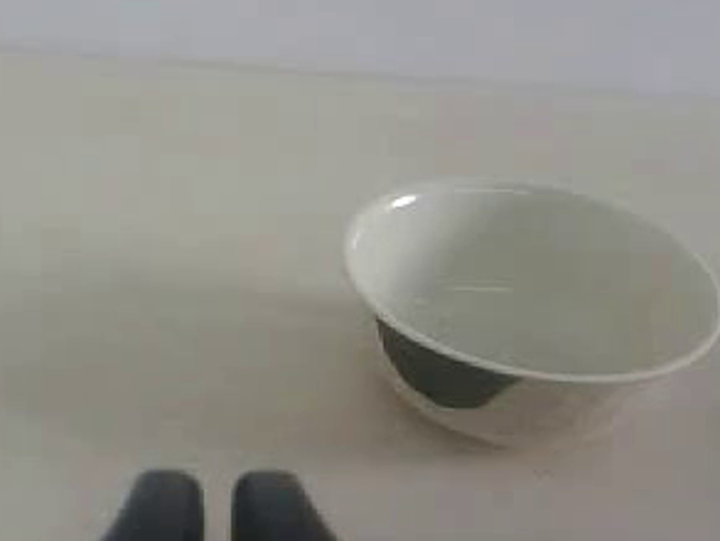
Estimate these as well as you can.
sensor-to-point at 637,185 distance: 58.8 cm
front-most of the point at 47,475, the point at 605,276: The point at 47,475
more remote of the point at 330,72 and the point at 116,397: The point at 330,72
